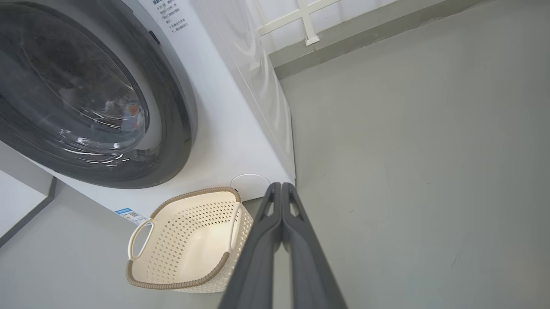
Operator: Give me the depth of the spot at pixel 433,217.
Robot: Roughly 0.371m.
Operator: Report the depth value at the spot at pixel 437,67.
Robot: It's about 0.657m away.
Operator: Estimate how far from the lens the spot at pixel 139,254 is.
Robot: Looks like 0.480m.
